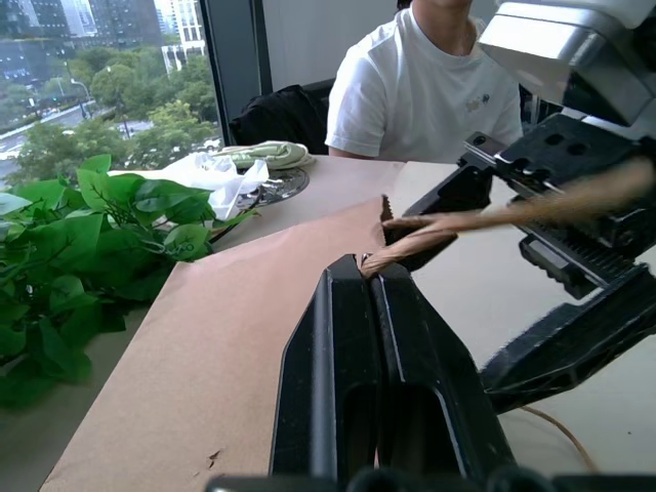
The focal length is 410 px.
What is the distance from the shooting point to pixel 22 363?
298 mm

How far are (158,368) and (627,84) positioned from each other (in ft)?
0.625

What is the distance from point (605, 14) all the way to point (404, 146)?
805 millimetres

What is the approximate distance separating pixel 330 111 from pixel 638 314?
31.63 inches

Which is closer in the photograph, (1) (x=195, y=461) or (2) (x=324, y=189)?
(1) (x=195, y=461)

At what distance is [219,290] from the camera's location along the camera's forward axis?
0.652 feet

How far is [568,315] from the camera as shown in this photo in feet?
0.381

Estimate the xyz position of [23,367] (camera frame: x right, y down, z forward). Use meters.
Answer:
(-0.228, 0.089, 0.299)

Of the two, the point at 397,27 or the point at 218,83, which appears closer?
the point at 397,27

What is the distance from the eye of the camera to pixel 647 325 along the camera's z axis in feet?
0.375

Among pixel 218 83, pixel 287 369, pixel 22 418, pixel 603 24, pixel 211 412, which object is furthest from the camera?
pixel 218 83

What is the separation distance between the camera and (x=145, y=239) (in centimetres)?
37.7

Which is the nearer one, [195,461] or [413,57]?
[195,461]

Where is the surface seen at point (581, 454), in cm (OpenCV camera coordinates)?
(14.2, 11.5, 22.2)

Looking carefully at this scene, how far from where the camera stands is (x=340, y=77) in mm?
842

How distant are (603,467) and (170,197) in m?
0.408

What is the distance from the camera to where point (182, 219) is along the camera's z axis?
434 mm

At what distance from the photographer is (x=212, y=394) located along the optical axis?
147mm

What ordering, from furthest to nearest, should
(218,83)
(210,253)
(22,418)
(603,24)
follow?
(218,83) → (210,253) → (22,418) → (603,24)

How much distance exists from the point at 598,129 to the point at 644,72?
27mm

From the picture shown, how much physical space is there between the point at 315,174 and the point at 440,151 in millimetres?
348

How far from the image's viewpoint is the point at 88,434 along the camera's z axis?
0.487ft

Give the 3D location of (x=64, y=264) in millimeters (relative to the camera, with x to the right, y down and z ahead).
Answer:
(-217, 13, 329)
